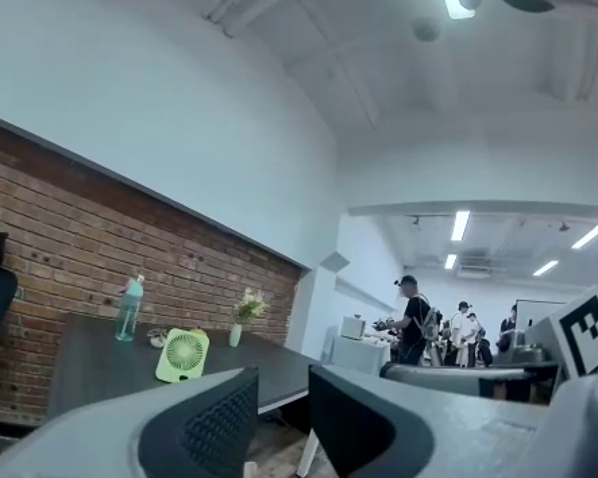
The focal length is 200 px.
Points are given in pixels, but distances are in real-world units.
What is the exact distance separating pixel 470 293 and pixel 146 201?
24.063ft

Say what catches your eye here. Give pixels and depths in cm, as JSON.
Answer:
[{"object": "fan", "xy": [182, 355], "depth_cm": 50.2}]

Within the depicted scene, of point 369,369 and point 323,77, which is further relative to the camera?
point 369,369

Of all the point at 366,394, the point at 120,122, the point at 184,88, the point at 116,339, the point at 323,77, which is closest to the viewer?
the point at 366,394

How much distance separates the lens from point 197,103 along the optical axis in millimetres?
1052

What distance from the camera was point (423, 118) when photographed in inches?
79.18

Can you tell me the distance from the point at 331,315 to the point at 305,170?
1871 mm

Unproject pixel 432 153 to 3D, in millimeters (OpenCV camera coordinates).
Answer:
(1333, -890, 1821)

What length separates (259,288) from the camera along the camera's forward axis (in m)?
1.606

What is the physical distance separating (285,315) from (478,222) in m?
4.046

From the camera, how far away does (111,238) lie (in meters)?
0.797

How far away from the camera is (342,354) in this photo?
7.438ft

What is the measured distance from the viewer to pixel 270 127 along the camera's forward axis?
156.3 cm

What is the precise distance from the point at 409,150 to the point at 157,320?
2621 millimetres

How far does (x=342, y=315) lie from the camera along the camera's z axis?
2.922 meters

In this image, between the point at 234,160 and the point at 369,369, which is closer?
the point at 234,160

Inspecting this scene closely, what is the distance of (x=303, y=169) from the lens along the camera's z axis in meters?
1.900

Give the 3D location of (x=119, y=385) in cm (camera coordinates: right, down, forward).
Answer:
(-46.0, 35.9, 32.9)
